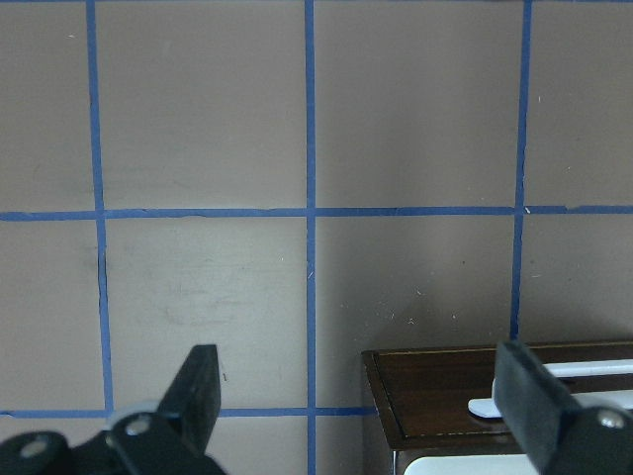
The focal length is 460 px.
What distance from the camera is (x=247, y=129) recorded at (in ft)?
1.70

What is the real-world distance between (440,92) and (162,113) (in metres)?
0.31

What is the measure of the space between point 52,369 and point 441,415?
0.44 metres

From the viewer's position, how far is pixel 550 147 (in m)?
0.53

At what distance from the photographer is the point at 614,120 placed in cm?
52.5

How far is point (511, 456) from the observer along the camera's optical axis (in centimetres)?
33.2

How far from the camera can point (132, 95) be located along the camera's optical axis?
0.51m

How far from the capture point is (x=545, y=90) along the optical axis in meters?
0.52

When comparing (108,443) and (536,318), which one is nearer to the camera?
(108,443)

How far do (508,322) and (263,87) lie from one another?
0.39m

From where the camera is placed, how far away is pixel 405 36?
1.683 feet

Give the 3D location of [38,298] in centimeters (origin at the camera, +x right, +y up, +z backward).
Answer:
(-33.0, -7.2, -53.2)

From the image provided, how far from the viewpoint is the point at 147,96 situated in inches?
20.22

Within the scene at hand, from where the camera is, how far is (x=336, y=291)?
1.761 ft

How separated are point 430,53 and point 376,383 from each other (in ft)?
1.18

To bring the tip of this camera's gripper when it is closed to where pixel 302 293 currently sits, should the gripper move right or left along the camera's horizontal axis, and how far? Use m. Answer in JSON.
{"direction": "left", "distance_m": 0.037}

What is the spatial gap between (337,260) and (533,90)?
29.3 centimetres

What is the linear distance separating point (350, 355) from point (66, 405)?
13.39 inches

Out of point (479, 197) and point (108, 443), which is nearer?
point (108, 443)

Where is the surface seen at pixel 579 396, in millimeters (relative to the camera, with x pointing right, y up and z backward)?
(228, -143, -412)

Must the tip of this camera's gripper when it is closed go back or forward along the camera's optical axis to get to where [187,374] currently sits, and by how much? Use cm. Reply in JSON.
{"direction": "back", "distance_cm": 3.6}

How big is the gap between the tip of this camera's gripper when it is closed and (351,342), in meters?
0.39

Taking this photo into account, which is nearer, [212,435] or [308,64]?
[308,64]

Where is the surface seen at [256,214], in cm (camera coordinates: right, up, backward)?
(-7.7, 2.5, -52.8)

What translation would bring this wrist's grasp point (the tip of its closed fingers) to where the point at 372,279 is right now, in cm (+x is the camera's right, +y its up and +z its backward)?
(4.4, -1.1, -37.7)
